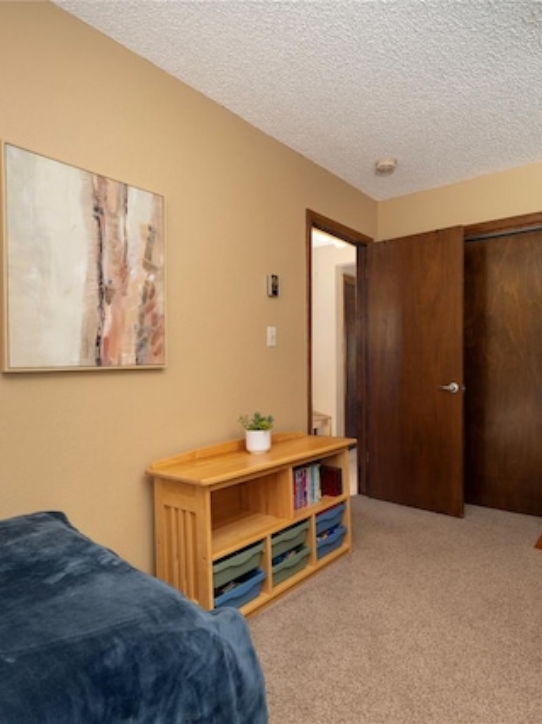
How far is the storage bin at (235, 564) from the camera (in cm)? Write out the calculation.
Endpoints: (212, 576), (262, 550)
True span ≈ 23.4 cm
Apparent span = √((262 − 212)² + (576 − 550)²) = 56 px
Focal length ≈ 430 px
Distance from the camera = focal length × true span ÷ apparent span = 430 × 23.4 ÷ 56 = 179.7 cm
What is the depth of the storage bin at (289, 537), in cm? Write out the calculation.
Endpoints: (307, 520), (272, 560)
True span ≈ 25.2 cm
Apparent span = √((307 − 272)² + (560 − 520)²) = 53 px
Distance from the camera = focal length × true span ÷ apparent span = 430 × 25.2 ÷ 53 = 204.5 cm
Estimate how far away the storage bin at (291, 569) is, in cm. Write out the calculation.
Endpoints: (271, 576), (310, 552)
True span ≈ 21.9 cm
Apparent span = √((310 − 271)² + (576 − 552)²) = 46 px
Distance from the camera = focal length × true span ÷ apparent span = 430 × 21.9 ÷ 46 = 204.7 cm
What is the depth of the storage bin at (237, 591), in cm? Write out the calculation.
Endpoints: (214, 607), (265, 575)
True span ≈ 25.4 cm
Apparent span = √((265 − 214)² + (607 − 575)²) = 60 px
Distance from the camera = focal length × true span ÷ apparent span = 430 × 25.4 ÷ 60 = 182.0 cm
